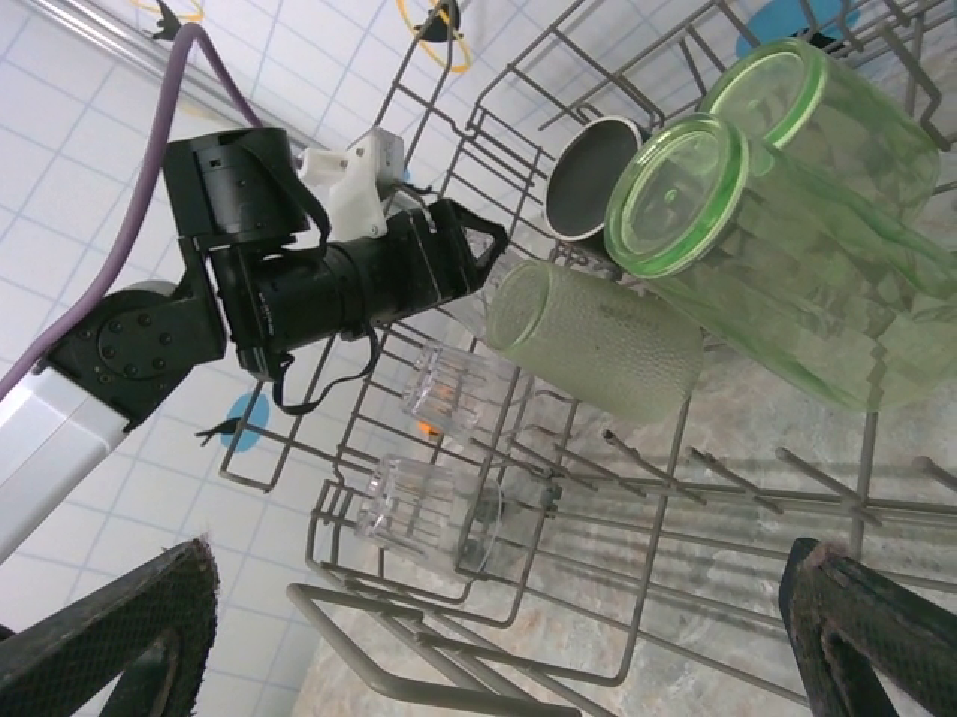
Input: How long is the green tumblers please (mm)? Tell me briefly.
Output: Around 131 mm, longest side.
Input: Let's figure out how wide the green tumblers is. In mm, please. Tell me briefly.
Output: Close to 68 mm.
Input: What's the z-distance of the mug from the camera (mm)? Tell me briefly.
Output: Roughly 357 mm from the viewpoint.
